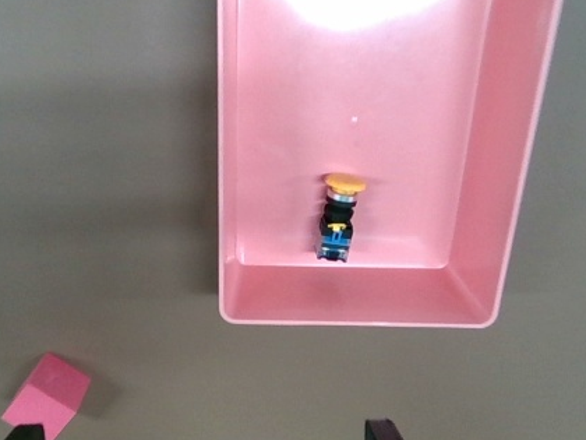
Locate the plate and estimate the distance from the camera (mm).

No plate in view, so I can't say.

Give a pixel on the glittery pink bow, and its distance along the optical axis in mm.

I can't find the glittery pink bow in this picture.

